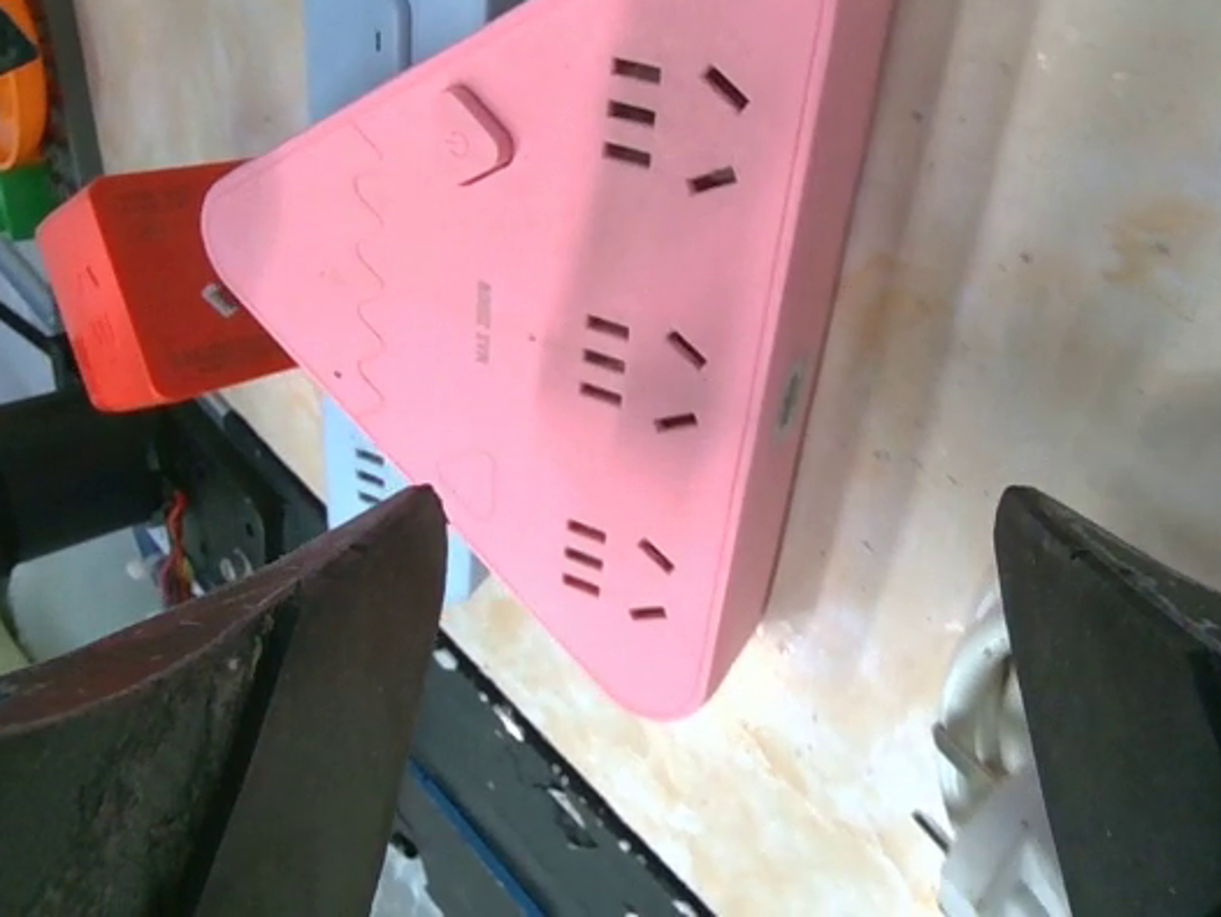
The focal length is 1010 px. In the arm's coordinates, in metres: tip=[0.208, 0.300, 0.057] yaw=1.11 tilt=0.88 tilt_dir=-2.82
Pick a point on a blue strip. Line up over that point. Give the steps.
Blue strip: at (458, 822)
Where the gripper would land: (885, 428)
Gap right in the image ≈ -0.162 m
Gap up in the image ≈ -0.182 m
Image right, in the arm's axes = (cos(yaw), sin(yaw)) = (cos(1.11), sin(1.11)) = (0.445, 0.896)
Image up, in the arm's axes = (-sin(yaw), cos(yaw)) = (-0.896, 0.445)
Move = gap right * image right + gap up * image up = -0.162 * (0.445, 0.896) + (-0.182) * (-0.896, 0.445) = (0.091, -0.226) m
Target = tip + move = (0.208, 0.300) + (0.091, -0.226) = (0.299, 0.074) m
Distance to move = sqrt(0.091^2 + (-0.226)^2) = 0.244 m
Lined up to begin with (within 0.02 m)? 0.244 >= 0.02, so no
